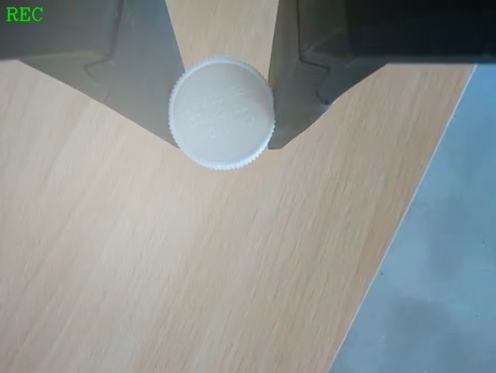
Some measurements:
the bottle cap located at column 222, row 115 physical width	2.4 cm
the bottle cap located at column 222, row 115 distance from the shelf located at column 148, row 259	8.9 cm
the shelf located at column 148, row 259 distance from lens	14.8 cm
